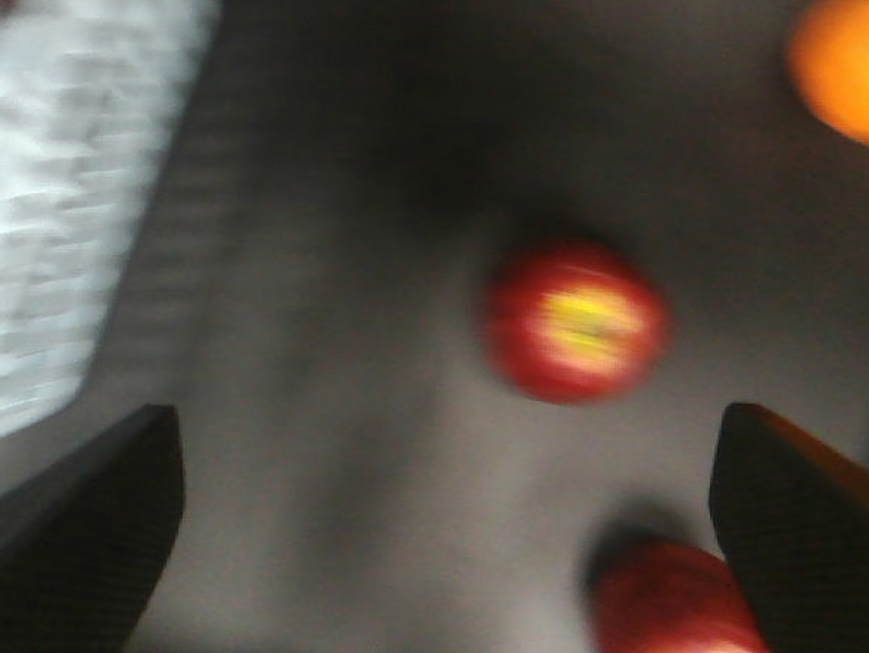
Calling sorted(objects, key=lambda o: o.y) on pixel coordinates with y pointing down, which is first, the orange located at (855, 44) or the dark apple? the orange
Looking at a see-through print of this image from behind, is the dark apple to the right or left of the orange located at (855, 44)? right
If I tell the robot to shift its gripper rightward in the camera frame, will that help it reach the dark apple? yes
